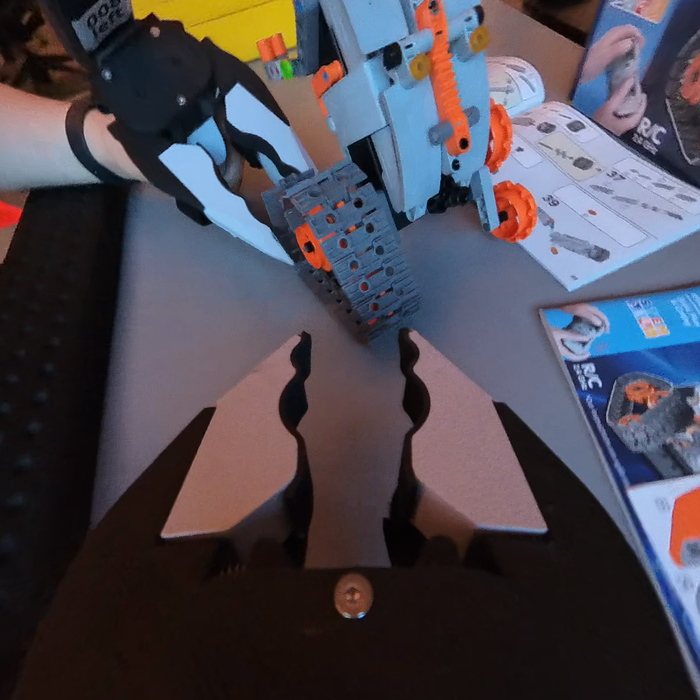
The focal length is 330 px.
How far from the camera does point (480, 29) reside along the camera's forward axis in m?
0.14

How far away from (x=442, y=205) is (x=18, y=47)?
13.448 feet

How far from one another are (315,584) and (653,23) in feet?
1.20

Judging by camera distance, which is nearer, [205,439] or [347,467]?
[205,439]

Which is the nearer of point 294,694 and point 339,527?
point 294,694

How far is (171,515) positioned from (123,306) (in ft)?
0.86

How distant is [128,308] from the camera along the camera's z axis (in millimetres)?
271

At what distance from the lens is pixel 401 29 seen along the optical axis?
0.431ft

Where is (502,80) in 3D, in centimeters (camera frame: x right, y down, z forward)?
(13.8, -24.2, 30.7)

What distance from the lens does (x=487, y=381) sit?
0.614 ft

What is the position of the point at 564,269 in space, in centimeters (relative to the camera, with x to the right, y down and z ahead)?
(14.0, -5.2, 21.6)

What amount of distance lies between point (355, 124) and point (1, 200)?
4.714ft

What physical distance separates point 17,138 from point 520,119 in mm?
433

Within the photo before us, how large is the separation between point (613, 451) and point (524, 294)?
103 mm

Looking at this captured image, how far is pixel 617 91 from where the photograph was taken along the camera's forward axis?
25.9cm

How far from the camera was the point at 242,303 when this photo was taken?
0.830 feet

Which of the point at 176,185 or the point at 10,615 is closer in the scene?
the point at 10,615

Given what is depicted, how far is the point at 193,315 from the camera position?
0.26 m

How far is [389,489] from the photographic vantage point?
0.547 feet

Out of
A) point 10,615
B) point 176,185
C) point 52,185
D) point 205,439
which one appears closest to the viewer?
point 205,439

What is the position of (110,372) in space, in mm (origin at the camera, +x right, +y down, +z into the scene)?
(-169, 17, 240)

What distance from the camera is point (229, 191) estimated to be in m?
0.22

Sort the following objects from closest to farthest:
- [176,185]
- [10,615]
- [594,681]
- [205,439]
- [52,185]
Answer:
[594,681]
[205,439]
[10,615]
[176,185]
[52,185]
